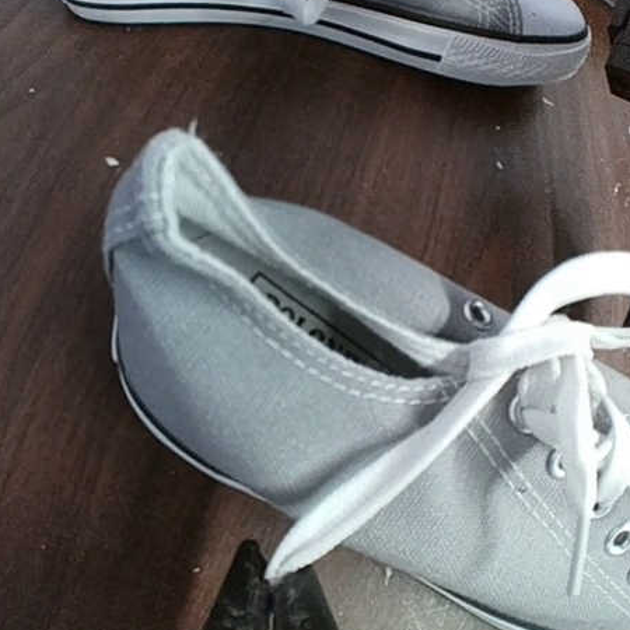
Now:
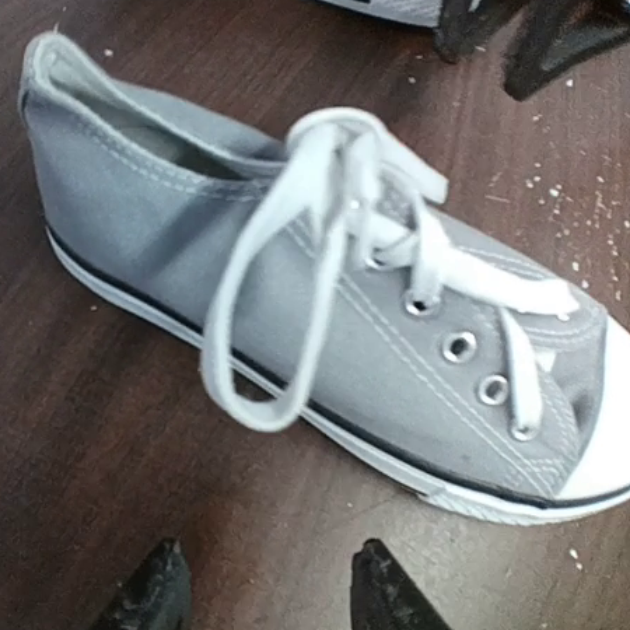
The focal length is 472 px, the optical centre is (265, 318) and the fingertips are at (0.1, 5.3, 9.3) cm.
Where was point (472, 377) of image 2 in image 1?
[628, 564]
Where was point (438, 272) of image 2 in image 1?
[624, 478]
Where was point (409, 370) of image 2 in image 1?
[576, 568]
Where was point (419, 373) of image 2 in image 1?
[585, 570]
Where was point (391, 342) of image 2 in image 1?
[563, 545]
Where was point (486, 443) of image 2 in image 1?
[624, 614]
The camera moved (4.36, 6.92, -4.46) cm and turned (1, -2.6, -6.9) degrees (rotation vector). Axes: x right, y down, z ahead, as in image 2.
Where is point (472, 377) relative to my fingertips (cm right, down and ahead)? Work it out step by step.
Same point in image 1: (628, 564)
Lens distortion: too large to triangulate
Depth by eye ≈ 12.3 cm
Right of the camera ≈ 5.8 cm
Down from the camera ≈ 1.6 cm
Offset = (right, down, depth) − fingertips = (5.8, 1.6, 12.3) − (0.1, 5.3, 9.3) = (5.7, -3.7, 3.0) cm
Between the fingers? no
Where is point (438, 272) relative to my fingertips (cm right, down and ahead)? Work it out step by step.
Same point in image 1: (624, 478)
Lens distortion: too large to triangulate
Depth by eye ≈ 11.6 cm
Right of the camera ≈ 4.5 cm
Down from the camera ≈ -1.2 cm
Offset = (right, down, depth) − fingertips = (4.5, -1.2, 11.6) − (0.1, 5.3, 9.3) = (4.4, -6.5, 2.3) cm
Between the fingers? no
